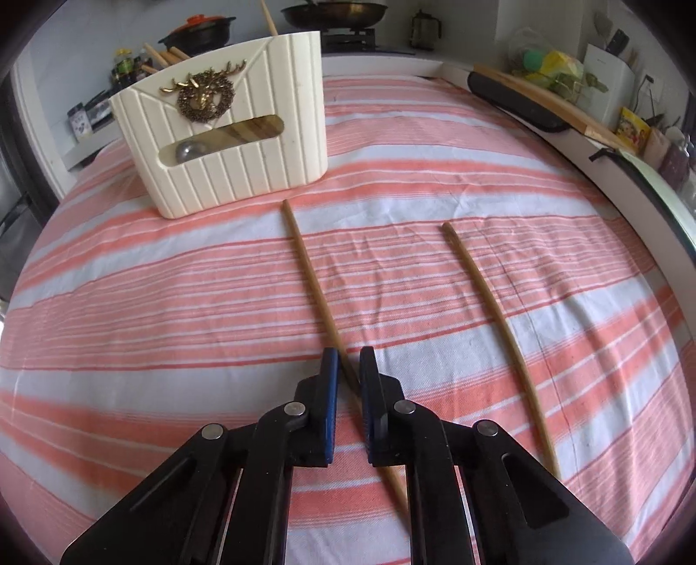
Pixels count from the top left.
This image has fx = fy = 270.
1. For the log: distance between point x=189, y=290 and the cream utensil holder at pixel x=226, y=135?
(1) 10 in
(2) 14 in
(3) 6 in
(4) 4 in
(4)
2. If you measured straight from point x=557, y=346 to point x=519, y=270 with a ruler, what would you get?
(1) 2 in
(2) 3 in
(1)
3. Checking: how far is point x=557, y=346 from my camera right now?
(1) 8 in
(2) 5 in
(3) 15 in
(2)
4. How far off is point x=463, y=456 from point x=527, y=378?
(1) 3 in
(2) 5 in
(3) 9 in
(1)
